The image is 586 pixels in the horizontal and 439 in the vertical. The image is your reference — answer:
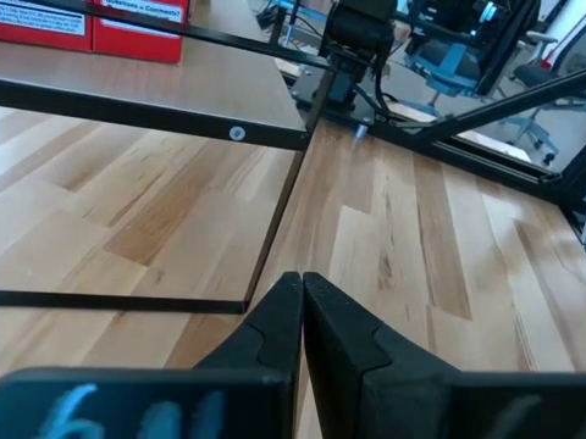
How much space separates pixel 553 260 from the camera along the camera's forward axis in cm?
47.1

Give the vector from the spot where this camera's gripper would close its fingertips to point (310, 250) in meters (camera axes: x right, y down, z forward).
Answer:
(0.012, 0.008, 0.246)

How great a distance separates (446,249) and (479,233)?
7.2cm

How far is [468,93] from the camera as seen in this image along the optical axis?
2.73 meters

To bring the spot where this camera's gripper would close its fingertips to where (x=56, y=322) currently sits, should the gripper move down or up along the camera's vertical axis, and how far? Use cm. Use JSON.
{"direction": "down", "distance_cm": 4.3}

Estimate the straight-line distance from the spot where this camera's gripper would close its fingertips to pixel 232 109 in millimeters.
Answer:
112

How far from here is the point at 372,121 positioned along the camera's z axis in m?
0.58

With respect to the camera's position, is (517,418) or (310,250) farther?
(310,250)

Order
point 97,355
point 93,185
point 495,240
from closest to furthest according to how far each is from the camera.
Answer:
point 97,355 < point 93,185 < point 495,240

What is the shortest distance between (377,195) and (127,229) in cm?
28.0

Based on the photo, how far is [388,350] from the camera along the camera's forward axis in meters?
0.07

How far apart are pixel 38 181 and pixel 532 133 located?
12.673 ft

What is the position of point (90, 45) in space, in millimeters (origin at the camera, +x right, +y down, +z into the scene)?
(-98, -84, 185)

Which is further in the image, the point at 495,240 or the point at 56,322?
the point at 495,240

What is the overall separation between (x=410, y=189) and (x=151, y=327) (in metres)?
0.36

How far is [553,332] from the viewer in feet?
1.22

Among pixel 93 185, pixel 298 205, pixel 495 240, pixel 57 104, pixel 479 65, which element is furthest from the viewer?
pixel 479 65

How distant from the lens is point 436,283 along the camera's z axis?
14.75 inches

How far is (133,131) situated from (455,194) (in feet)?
1.32

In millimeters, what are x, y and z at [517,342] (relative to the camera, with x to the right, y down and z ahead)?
(192, 105, 347)

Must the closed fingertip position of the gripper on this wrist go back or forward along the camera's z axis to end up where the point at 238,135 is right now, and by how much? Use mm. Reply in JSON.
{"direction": "forward", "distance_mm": 76}

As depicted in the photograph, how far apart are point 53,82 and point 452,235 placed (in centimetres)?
40.4

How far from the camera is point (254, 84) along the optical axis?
0.22 m

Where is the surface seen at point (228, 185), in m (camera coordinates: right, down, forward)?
(-0.064, -0.033, 0.392)

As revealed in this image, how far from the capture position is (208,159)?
1.363ft

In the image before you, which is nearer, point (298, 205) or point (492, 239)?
point (298, 205)

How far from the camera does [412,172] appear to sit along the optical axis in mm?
536
